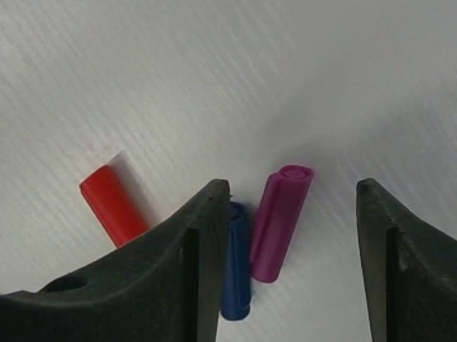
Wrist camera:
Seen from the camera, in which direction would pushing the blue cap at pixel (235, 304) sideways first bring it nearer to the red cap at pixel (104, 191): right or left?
Left
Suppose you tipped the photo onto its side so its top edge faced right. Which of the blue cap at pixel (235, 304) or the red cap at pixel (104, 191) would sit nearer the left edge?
The blue cap
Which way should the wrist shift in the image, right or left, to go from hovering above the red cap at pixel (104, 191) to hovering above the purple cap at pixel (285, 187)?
Right
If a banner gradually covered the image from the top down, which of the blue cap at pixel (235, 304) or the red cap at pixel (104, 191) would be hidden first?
The red cap
